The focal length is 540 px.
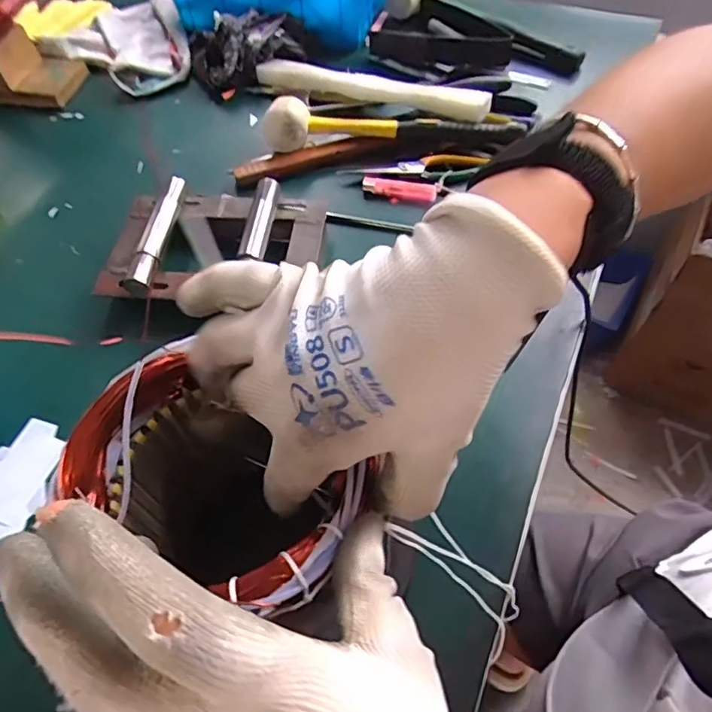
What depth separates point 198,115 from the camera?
690mm

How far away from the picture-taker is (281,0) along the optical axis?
70.9 centimetres

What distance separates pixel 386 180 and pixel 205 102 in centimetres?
29.6

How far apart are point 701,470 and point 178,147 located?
1234 mm

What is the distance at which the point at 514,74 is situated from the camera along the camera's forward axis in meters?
0.659

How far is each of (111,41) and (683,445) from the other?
1.357m

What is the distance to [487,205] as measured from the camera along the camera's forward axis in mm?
179

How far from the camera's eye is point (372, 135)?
60.2cm

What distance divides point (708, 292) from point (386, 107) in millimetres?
669

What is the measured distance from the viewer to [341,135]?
0.603 meters

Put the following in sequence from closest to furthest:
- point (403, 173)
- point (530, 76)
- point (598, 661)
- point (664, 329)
point (598, 661)
point (403, 173)
point (530, 76)
point (664, 329)

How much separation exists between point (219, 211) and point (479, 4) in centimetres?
50.2

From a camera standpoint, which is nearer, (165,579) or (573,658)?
(165,579)

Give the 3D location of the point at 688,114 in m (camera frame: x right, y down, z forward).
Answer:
(0.156, -0.113, 0.254)

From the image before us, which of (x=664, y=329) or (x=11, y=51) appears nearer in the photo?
(x=11, y=51)

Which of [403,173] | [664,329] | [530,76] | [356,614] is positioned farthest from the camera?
[664,329]

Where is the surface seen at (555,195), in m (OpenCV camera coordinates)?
(0.071, -0.057, 0.192)

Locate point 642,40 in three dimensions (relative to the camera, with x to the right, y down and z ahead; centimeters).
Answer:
(41.2, -45.4, 77.8)

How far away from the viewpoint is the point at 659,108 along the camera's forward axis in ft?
0.830

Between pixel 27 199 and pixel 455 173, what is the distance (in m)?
0.504

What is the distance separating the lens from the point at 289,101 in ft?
1.927

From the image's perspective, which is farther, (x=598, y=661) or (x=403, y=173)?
(x=403, y=173)

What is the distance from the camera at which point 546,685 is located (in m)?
0.496
